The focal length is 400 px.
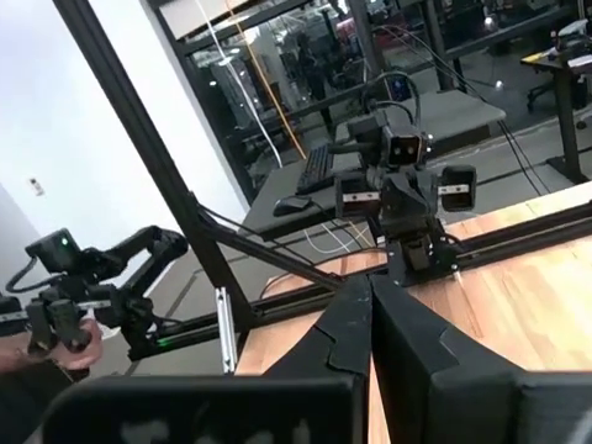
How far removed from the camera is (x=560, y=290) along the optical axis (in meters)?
0.553

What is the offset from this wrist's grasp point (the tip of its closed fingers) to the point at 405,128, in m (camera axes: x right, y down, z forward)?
(0.126, -0.144, 0.420)

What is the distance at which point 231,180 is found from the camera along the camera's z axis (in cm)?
387.5

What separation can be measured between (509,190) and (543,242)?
87.15 inches

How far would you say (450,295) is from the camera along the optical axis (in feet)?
2.131

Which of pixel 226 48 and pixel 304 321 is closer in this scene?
pixel 304 321

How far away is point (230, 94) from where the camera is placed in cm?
373.7

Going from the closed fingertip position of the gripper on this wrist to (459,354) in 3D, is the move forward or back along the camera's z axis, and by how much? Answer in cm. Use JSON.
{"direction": "back", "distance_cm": 4.7}

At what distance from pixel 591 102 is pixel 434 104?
2.660 metres

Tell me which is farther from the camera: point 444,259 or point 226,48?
point 226,48

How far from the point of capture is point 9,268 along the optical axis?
258.8 centimetres

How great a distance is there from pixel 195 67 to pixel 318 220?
3.078 meters

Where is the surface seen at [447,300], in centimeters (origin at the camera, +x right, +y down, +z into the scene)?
(25.0, 13.0, 64.1)

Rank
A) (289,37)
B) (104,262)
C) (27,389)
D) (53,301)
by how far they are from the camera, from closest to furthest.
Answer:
(53,301)
(104,262)
(27,389)
(289,37)

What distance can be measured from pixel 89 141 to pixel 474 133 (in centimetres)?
292.2

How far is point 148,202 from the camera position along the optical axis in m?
3.444

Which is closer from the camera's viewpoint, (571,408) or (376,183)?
(571,408)

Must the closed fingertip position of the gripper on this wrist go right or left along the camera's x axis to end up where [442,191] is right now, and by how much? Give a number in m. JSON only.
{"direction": "right", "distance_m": 0.176}

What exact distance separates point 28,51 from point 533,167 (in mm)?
3602

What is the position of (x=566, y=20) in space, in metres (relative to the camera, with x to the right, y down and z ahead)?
(2.196, -1.642, 3.022)

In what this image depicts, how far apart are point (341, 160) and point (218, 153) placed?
9.239ft

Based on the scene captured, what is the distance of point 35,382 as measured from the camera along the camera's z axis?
2372mm

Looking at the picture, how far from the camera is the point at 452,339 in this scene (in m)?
0.066

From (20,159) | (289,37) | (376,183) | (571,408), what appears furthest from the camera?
(289,37)

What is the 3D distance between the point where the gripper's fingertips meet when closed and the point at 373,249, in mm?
795

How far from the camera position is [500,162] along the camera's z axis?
3.057m

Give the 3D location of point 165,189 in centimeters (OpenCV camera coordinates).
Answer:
(-21.9, -5.6, 70.5)
